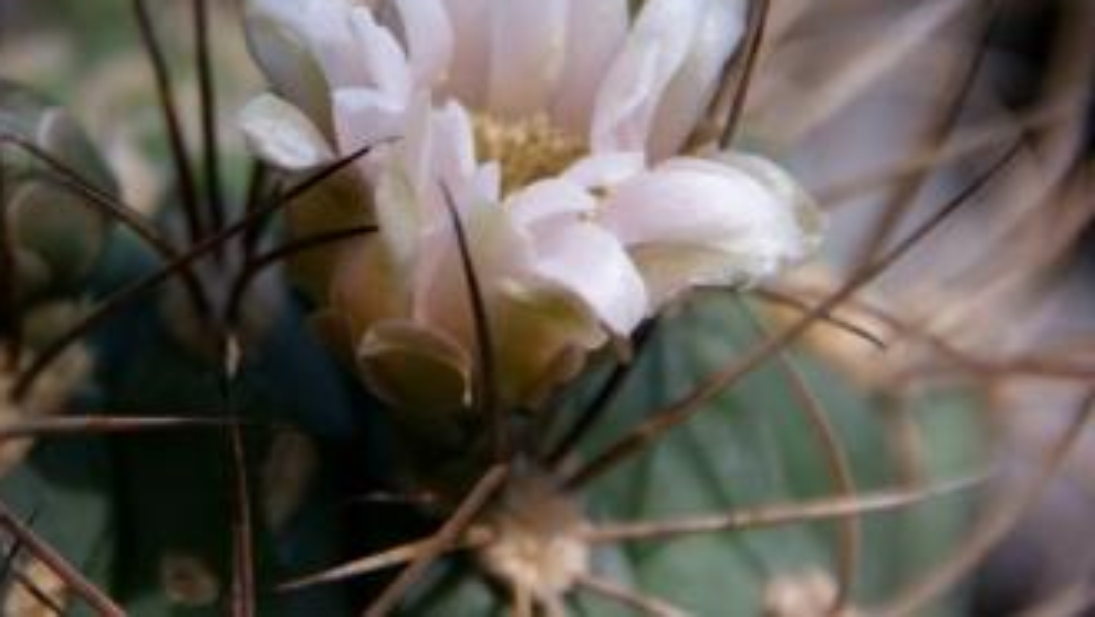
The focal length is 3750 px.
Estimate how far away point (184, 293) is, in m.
0.272
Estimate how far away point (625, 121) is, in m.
0.251
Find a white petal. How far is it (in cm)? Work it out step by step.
Location: (715, 220)
Edges: (602, 210), (817, 227)
Span in pixels = √((817 - 602)² + (227 - 210)²) = 216 px
True span ≈ 1.4 cm
Distance from the camera = focal length · true span / span in pixels = 3750 · 1.4 / 216 = 24.3 cm
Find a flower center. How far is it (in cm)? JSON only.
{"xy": [525, 147], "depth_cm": 25.8}
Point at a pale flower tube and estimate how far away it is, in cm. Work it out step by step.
Location: (512, 144)
Edges: (247, 24), (791, 263)
Span in pixels = √((791 - 247)² + (263 - 24)²) = 594 px
True span ≈ 4.0 cm
Distance from the camera = focal length · true span / span in pixels = 3750 · 4.0 / 594 = 25.3 cm
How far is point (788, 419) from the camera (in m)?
0.298
